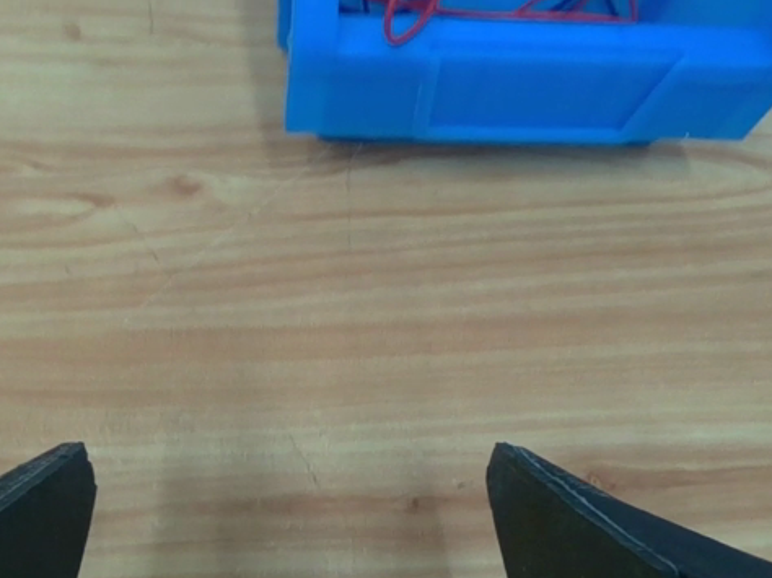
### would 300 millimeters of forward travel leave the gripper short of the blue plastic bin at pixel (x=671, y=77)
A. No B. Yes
A. No

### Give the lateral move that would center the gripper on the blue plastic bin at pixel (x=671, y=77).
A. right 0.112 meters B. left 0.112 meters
A. right 0.112 meters

